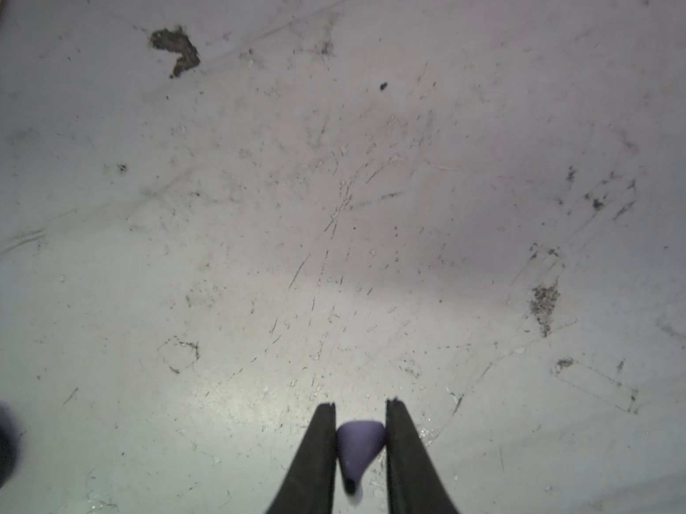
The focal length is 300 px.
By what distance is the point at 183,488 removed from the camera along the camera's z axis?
0.614ft

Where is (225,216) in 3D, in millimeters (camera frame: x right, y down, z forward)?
(-69, -22, 178)

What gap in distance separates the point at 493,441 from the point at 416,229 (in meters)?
0.124

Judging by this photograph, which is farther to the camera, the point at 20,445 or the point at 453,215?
the point at 20,445

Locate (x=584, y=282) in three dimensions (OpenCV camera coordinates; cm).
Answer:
(13.8, 1.4, 16.2)

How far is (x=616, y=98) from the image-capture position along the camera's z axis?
156 mm

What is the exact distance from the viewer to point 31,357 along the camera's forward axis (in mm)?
192

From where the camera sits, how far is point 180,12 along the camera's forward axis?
0.175 m

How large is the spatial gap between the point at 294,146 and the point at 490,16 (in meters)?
0.131

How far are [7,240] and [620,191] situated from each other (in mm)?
363

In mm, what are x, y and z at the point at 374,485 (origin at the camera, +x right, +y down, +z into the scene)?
(19, 125, 177)

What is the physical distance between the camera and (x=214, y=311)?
0.181 meters

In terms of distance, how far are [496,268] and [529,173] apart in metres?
0.054

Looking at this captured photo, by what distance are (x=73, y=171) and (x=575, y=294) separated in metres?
0.303

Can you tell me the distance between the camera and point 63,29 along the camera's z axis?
0.181m

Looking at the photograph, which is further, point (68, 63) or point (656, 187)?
point (68, 63)

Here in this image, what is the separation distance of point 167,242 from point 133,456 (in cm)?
12.3

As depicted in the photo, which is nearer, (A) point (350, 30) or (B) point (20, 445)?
(A) point (350, 30)

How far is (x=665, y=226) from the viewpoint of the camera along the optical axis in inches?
6.19

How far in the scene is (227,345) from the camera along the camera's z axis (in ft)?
0.594

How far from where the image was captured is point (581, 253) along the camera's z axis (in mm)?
162
